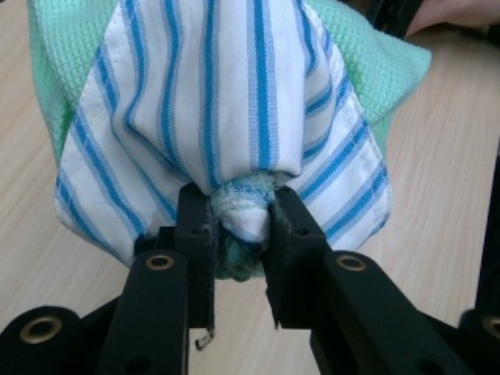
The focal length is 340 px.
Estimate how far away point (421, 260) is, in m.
0.27
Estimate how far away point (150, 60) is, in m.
0.10
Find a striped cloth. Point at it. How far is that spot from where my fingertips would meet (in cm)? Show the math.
Where the fingertips would meet: at (233, 210), depth ≈ 11.4 cm
Striped cloth: at (217, 107), depth ≈ 8.6 cm
Forward = object depth - fingertip depth = 8.6 - 11.4 = -2.8 cm
Right of the fingertips ≈ -0.6 cm
Down from the fingertips ≈ -2.8 cm
Total distance = sqrt(forward^2 + right^2 + down^2) = sqrt((-2.8)^2 + (-0.6)^2 + (-2.8)^2) = 4.0 cm
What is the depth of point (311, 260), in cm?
7.5
